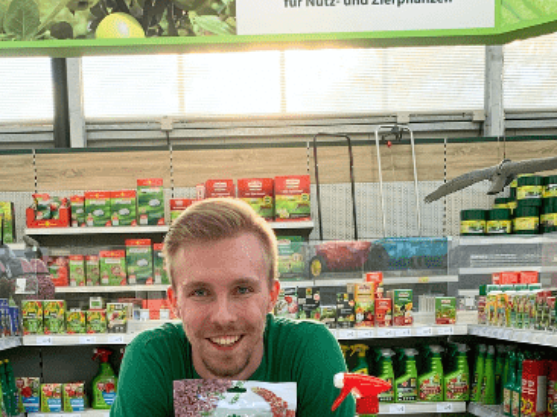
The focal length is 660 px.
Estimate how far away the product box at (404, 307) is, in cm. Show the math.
Opposite edges: (402, 289), (402, 325)
Physical span ~ 24.7 cm
Span in pixels = 325 - 289 = 36 px
Distance = focal length * physical span / span in pixels = 660 * 24.7 / 36 = 452.8 cm
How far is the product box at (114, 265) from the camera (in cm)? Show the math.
Opposite edges: (112, 250), (112, 285)
Physical span ~ 28.8 cm
Span in pixels = 285 - 250 = 35 px
Distance = focal length * physical span / span in pixels = 660 * 28.8 / 35 = 543.1 cm
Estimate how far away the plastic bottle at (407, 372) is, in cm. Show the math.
Opposite edges: (406, 348), (406, 402)
Physical span ~ 35.6 cm
Span in pixels = 402 - 348 = 54 px
Distance = focal length * physical span / span in pixels = 660 * 35.6 / 54 = 435.1 cm
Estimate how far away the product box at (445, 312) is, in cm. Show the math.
Opposite edges: (445, 296), (445, 324)
Physical span ~ 19.1 cm
Span in pixels = 324 - 296 = 28 px
Distance = focal length * physical span / span in pixels = 660 * 19.1 / 28 = 450.2 cm
